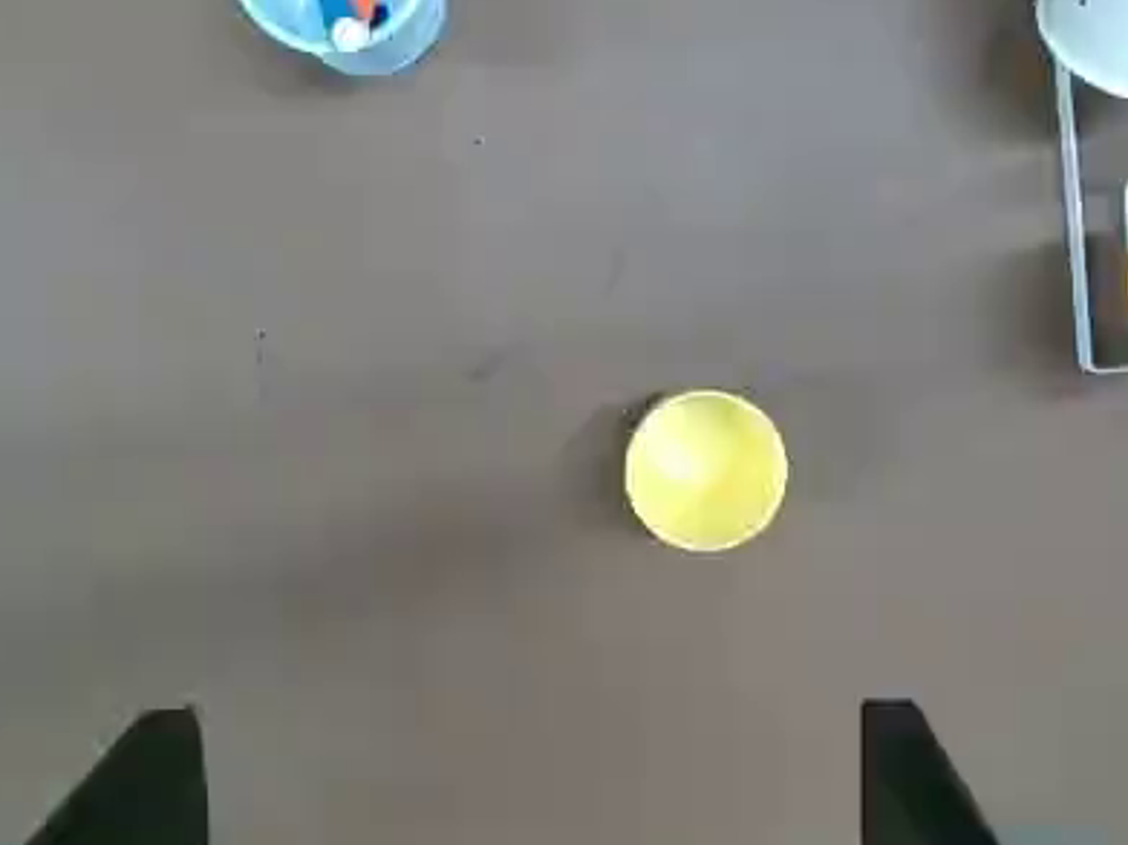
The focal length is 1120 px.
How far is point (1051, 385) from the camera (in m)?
0.60
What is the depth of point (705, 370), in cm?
60.0
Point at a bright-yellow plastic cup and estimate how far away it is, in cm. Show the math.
Position in the image: (705, 459)
Endpoints: (624, 471), (786, 471)
Span in pixels = 786 - 624 = 162 px
Actual span ≈ 7.7 cm
Depth = focal length × actual span / span in pixels = 1120 × 7.7 / 162 = 53.2 cm
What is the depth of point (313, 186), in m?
0.59
